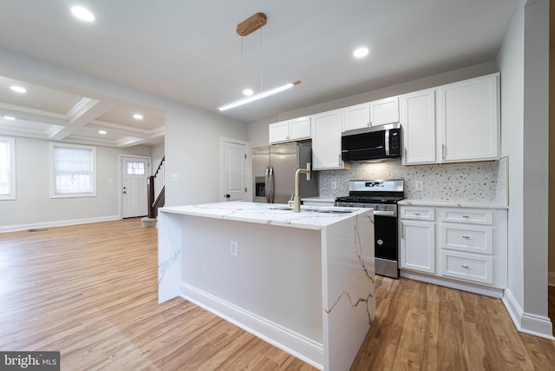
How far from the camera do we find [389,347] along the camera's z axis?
1.63 meters

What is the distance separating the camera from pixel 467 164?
2818mm

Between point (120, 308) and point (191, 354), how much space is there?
1.02m

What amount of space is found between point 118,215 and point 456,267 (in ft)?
28.4

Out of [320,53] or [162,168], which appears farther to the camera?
[162,168]

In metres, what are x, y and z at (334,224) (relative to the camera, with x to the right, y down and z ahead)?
(0.31, 0.21, 1.28)

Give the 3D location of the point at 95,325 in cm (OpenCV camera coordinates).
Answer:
(-146, 112, 190)

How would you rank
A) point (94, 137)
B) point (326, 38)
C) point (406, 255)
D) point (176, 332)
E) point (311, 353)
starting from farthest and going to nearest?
point (94, 137) → point (406, 255) → point (326, 38) → point (176, 332) → point (311, 353)

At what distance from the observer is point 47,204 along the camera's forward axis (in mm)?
6223

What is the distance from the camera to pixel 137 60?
8.64 ft

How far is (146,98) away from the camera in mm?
3531

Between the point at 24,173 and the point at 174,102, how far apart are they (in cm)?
509

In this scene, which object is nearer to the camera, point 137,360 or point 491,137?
point 137,360

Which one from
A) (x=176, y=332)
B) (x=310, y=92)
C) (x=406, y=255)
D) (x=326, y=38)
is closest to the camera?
(x=176, y=332)

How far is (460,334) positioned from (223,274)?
1.89 meters

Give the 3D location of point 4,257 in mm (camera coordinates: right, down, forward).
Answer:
(-4236, 1118, 3672)

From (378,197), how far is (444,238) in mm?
962

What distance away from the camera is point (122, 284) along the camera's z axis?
2686 millimetres

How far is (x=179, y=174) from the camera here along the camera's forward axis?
3996mm

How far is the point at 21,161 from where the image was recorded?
229 inches

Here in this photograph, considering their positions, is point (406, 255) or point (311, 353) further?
point (406, 255)

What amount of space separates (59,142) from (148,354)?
7.38m

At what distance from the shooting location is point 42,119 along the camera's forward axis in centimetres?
459
